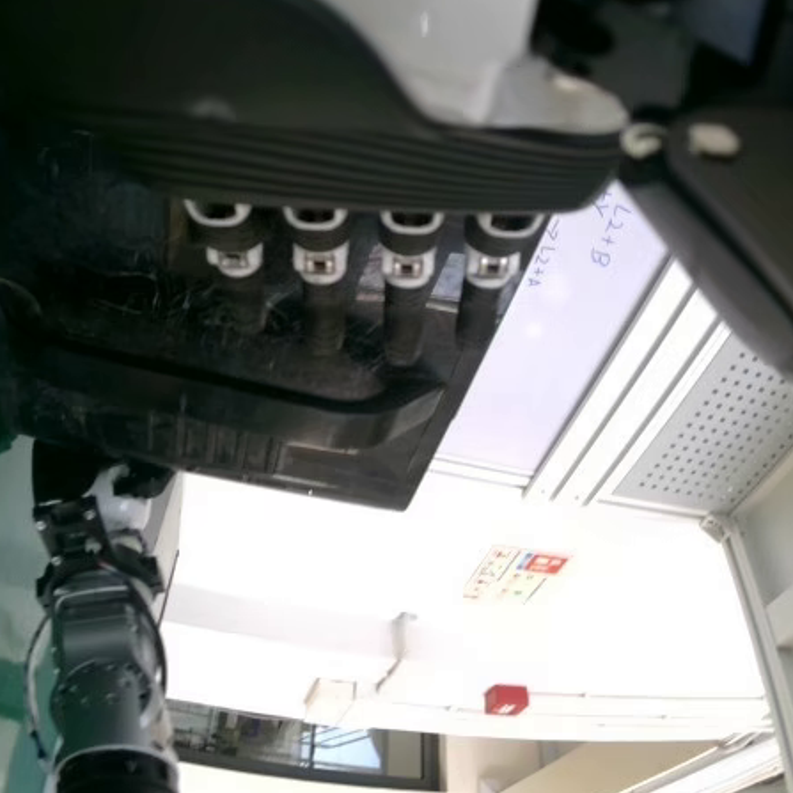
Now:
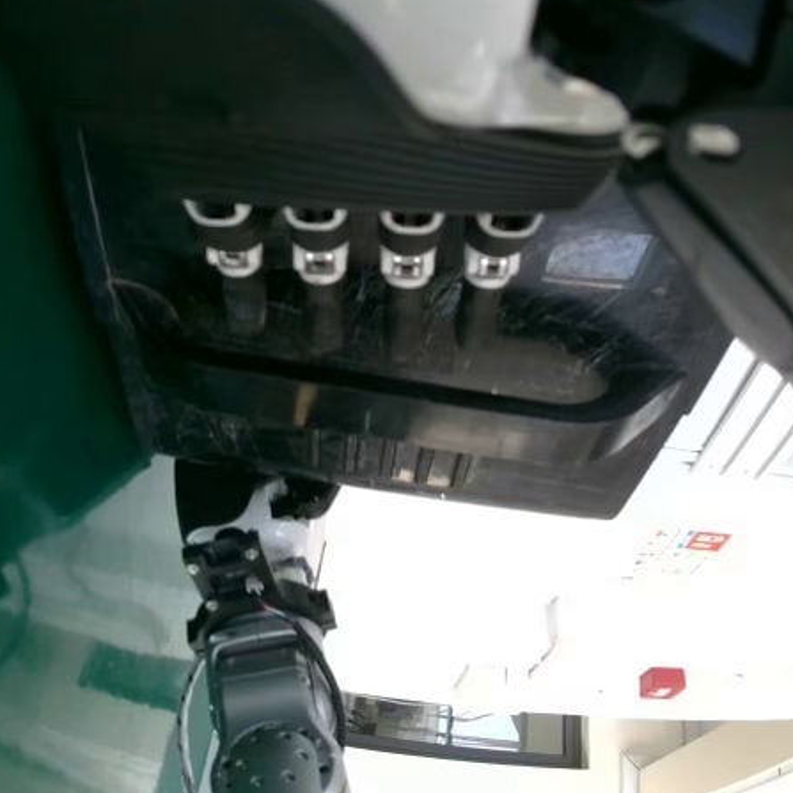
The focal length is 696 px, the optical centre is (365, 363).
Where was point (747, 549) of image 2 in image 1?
[583, 573]
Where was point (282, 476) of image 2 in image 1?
[125, 460]
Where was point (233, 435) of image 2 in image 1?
[81, 418]
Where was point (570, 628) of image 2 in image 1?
[415, 645]
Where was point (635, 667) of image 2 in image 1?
[480, 684]
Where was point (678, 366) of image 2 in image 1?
[439, 377]
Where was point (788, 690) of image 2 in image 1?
[632, 711]
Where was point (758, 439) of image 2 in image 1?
[587, 467]
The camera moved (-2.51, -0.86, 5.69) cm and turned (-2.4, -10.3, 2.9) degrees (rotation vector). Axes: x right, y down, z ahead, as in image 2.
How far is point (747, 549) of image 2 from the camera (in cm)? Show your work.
Same point in image 1: (583, 573)
Lens distortion: too large to triangulate
Depth by eye: about 92.1 cm
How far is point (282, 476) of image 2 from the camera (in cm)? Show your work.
Same point in image 1: (125, 460)
Lens distortion: too large to triangulate
Depth by eye: about 34.8 cm
